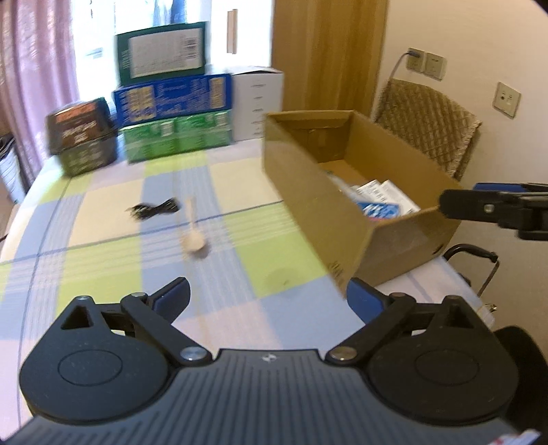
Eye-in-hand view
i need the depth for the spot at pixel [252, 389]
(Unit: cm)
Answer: 4.8cm
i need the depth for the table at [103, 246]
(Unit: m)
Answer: 0.356m
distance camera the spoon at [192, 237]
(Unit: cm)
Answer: 38.5cm
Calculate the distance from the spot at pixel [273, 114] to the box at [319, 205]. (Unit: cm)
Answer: 23.5cm
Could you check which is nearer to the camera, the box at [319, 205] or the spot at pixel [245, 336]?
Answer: The spot at pixel [245, 336]
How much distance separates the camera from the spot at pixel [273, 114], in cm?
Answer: 46.2cm
